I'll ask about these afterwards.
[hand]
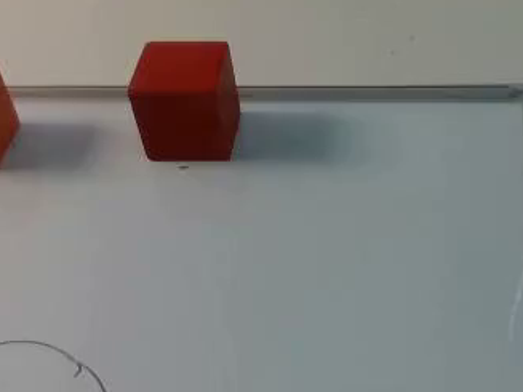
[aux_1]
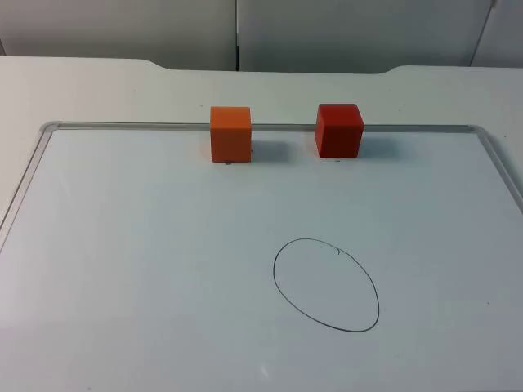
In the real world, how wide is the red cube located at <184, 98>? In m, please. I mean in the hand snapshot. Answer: 0.064 m
